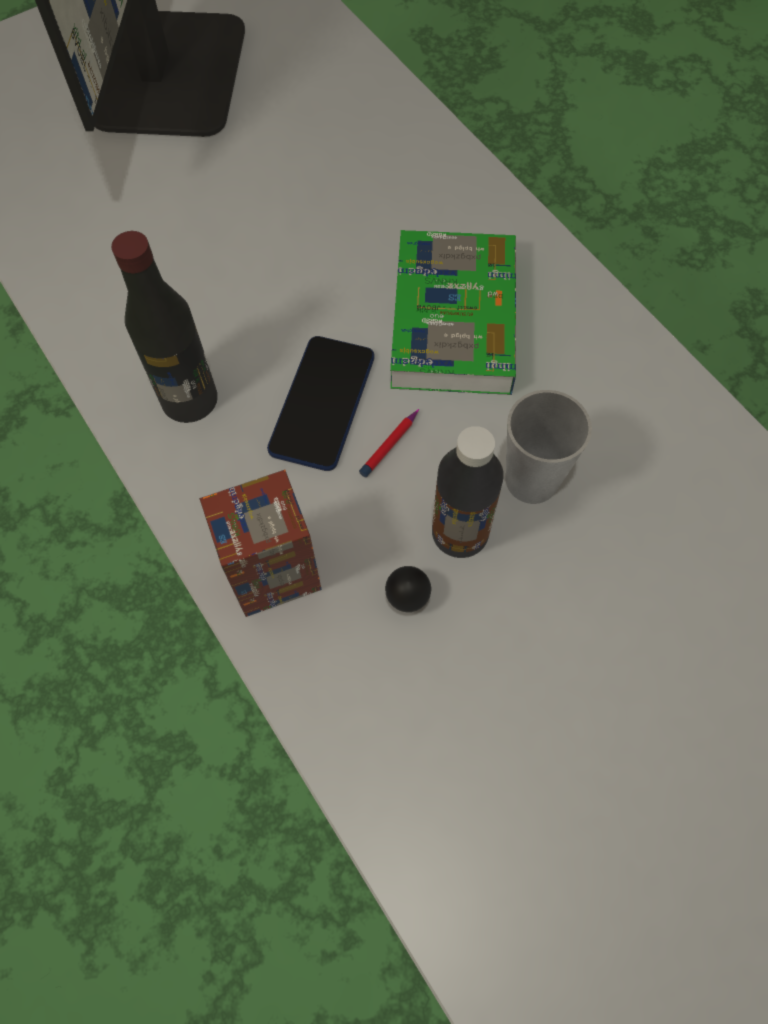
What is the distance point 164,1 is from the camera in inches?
46.88

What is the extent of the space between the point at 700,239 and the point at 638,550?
1.252 m

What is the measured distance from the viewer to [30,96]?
111.5 cm

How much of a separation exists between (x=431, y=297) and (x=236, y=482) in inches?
11.28

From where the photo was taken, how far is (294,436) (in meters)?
0.891

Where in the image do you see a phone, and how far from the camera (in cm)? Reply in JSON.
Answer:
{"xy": [321, 403], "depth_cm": 90.7}

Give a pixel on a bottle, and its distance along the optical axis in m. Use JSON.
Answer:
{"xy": [467, 494], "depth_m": 0.725}

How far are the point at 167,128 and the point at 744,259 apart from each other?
1.267 meters

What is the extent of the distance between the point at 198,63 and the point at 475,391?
597mm

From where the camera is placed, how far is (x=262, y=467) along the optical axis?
0.885m

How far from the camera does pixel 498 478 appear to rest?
73.0cm

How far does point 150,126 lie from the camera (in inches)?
42.37

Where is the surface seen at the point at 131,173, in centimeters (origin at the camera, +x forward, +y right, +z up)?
(105.7, -30.6, 41.0)

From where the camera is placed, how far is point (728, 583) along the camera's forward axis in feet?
2.718

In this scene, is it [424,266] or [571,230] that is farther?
[571,230]

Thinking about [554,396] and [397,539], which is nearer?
[554,396]

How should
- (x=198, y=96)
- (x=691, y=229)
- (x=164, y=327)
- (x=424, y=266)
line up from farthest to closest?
(x=691, y=229)
(x=198, y=96)
(x=424, y=266)
(x=164, y=327)

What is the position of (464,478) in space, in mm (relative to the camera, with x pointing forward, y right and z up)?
(715, 66, 27)

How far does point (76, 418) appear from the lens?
1.674 m
